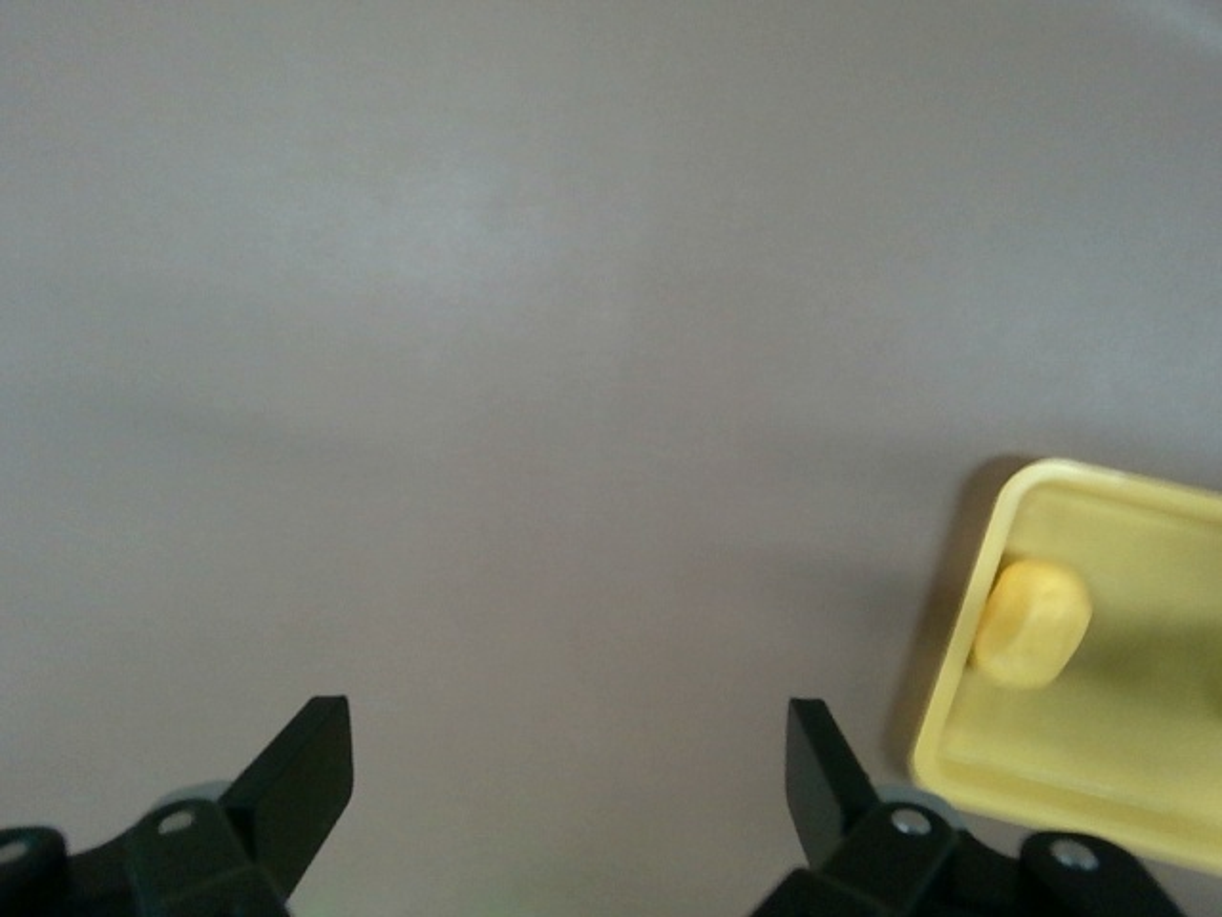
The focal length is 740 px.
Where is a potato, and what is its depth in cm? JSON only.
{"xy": [1032, 621], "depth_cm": 49.8}
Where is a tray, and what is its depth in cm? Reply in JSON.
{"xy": [949, 660], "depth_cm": 52.8}
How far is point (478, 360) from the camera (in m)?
0.546
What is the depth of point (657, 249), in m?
0.518
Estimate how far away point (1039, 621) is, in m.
0.497
